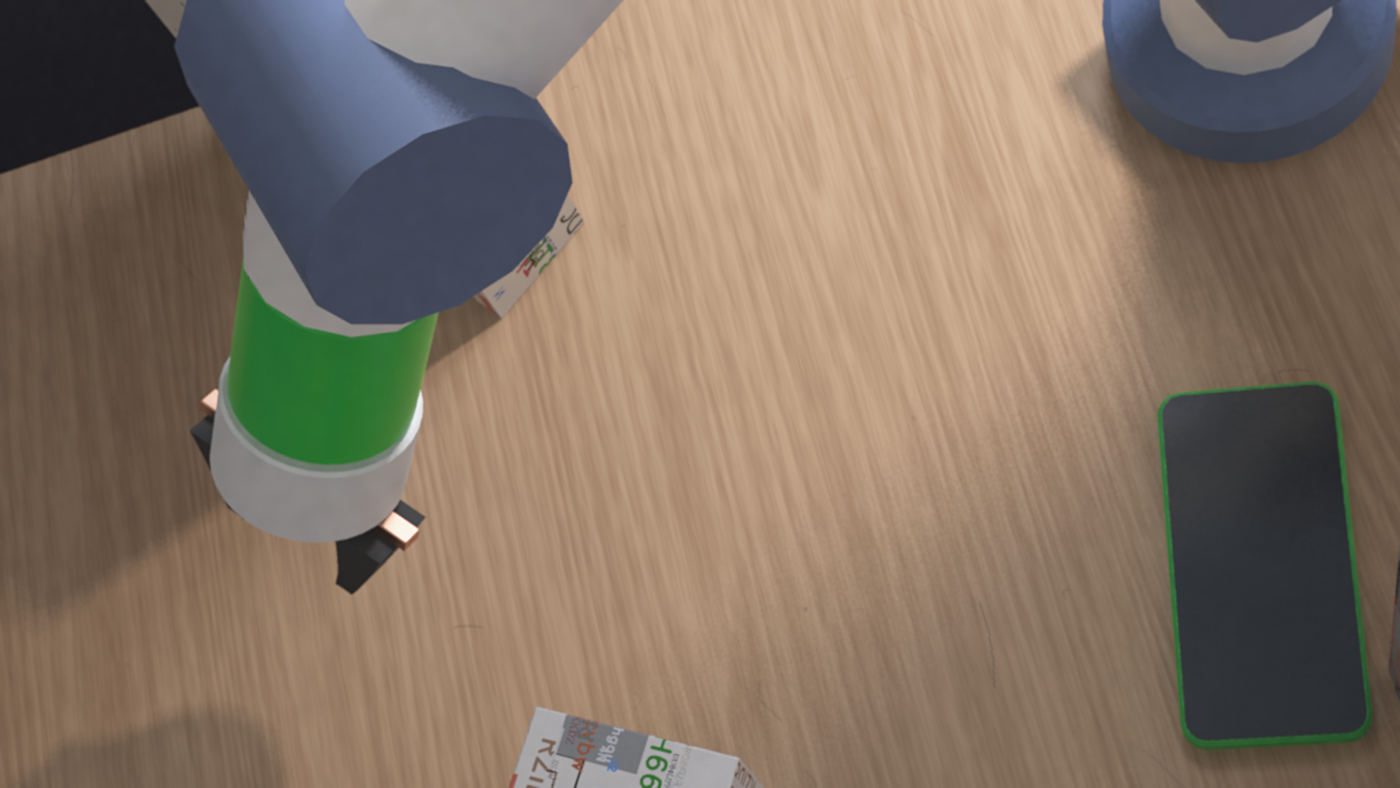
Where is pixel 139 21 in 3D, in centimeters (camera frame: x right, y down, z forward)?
(-31.5, -20.9, 133.5)

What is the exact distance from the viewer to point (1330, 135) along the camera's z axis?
3.341ft

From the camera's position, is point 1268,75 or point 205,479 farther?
point 205,479

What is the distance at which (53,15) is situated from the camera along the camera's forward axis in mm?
1314

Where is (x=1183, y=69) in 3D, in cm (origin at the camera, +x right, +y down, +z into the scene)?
(20.7, -13.9, 101.6)

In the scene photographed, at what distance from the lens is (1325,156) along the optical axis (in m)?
1.02

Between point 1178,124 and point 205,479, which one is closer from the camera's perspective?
point 1178,124

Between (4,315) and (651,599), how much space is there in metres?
0.37

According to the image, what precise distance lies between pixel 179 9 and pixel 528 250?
282 mm

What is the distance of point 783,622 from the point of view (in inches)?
39.21

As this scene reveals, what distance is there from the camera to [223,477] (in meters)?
0.89

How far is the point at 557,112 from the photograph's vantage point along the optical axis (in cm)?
112.4

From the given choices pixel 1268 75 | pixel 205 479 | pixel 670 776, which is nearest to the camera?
pixel 670 776

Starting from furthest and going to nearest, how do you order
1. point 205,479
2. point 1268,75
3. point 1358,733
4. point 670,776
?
point 205,479, point 1268,75, point 1358,733, point 670,776

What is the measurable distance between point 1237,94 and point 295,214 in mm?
450

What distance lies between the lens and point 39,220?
1170 mm

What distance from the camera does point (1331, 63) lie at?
100.0 centimetres

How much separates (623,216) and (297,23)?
364 millimetres

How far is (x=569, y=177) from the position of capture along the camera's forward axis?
772 mm

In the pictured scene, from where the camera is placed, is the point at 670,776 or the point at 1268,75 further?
the point at 1268,75

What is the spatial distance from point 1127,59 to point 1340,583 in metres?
0.24

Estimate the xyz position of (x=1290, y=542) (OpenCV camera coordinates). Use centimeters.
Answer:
(23.6, 5.9, 95.0)

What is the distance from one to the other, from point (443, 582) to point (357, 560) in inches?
4.84
